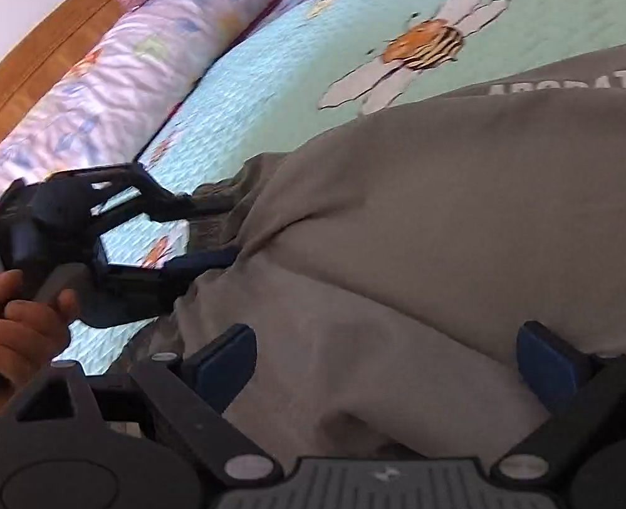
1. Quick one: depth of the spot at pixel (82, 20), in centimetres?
125.7cm
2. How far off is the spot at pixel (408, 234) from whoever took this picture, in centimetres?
19.5cm
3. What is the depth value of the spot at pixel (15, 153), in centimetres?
80.9cm
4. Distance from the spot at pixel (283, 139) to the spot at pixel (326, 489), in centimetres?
41.6cm
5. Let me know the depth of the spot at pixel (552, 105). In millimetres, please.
174mm
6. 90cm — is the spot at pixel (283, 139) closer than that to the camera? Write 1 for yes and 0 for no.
1
